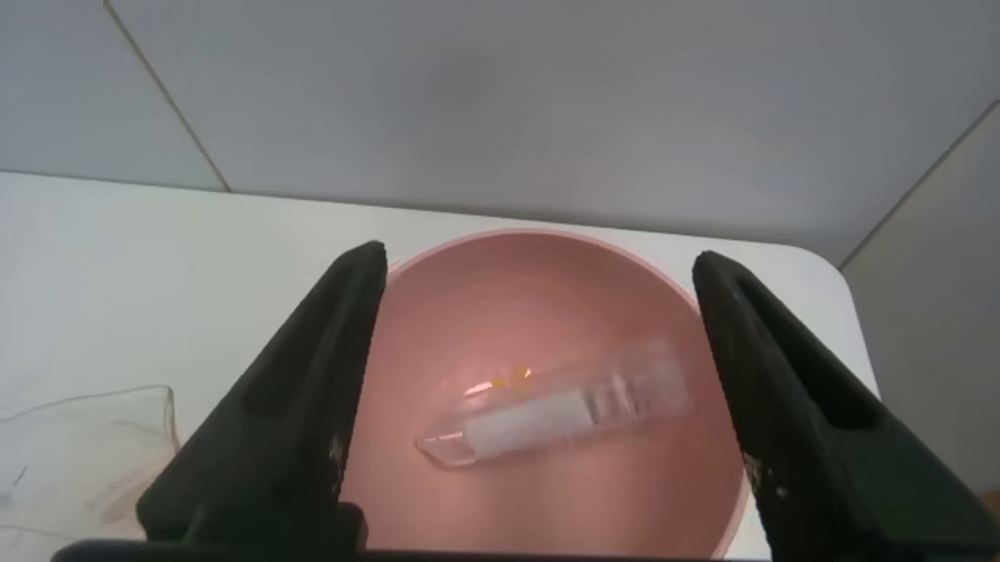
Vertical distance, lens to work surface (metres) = 0.241
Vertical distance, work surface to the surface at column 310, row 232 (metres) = 0.000
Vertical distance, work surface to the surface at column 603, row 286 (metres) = 0.057
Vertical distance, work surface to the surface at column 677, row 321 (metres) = 0.065
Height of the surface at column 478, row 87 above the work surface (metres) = 0.090
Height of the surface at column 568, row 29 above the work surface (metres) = 0.122
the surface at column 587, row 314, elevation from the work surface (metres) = 0.043
